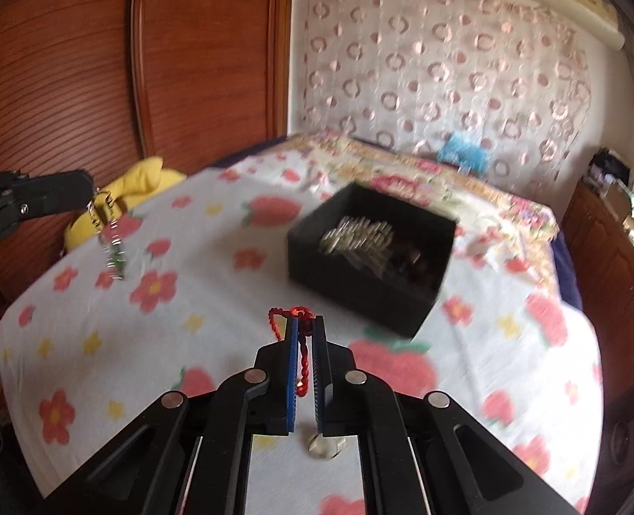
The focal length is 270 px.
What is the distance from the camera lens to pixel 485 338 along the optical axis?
0.207 meters

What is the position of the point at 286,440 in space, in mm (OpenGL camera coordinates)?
(-19, -120, -144)

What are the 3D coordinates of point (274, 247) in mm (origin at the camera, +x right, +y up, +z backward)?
(-46, 11, -287)

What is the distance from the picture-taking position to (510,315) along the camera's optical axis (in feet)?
0.744

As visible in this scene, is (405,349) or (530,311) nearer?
(405,349)

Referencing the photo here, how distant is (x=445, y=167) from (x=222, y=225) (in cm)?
127.0

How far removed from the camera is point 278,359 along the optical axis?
88 mm

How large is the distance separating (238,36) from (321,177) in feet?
2.419

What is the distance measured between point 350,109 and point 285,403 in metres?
2.209

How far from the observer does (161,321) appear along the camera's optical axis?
20.4 cm

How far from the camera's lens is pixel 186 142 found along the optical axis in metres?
0.860

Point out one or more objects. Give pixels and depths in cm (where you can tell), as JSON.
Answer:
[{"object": "pale ring", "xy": [324, 447]}, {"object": "yellow plush toy", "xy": [133, 192], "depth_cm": 52.0}, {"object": "red cord bracelet", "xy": [302, 356]}, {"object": "black open box", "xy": [371, 261]}]

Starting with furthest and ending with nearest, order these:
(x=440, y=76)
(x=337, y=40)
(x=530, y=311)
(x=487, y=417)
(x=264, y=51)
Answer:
(x=337, y=40) > (x=440, y=76) > (x=264, y=51) > (x=530, y=311) > (x=487, y=417)

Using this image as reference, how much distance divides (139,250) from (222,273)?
124mm

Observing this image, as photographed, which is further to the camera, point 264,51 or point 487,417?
point 264,51

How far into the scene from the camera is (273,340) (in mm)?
203

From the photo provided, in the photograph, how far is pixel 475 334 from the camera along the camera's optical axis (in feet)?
0.690

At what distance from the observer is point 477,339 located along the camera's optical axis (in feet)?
0.676
